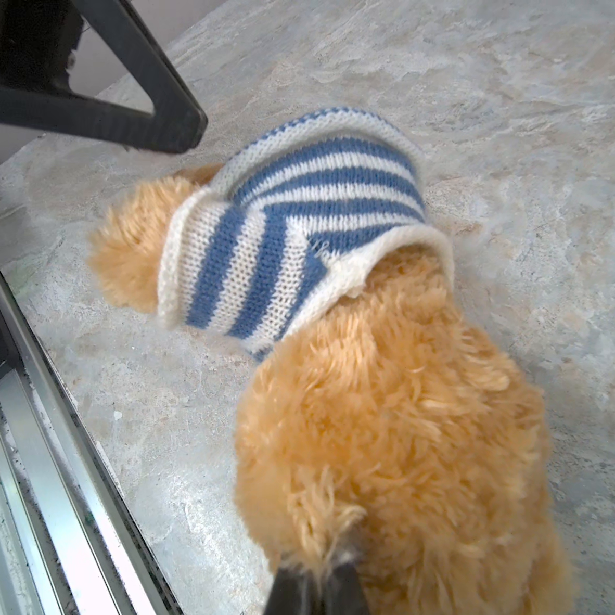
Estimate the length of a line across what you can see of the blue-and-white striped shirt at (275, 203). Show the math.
Physical size ~ 6.6 cm
Edge pixels: (250, 144), (321, 313)
Size in the image = sqrt((321 - 250)**2 + (313 - 144)**2) = 183 px
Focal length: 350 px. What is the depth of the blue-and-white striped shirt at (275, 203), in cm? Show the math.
Depth = focal length * physical size / size in the image = 350 * 6.6 / 183 = 12.6 cm
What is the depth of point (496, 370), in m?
0.109
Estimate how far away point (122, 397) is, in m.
0.283
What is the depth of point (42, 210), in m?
0.422
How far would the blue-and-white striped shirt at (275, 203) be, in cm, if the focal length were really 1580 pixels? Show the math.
Depth = focal length * physical size / size in the image = 1580 * 6.6 / 183 = 57.0 cm
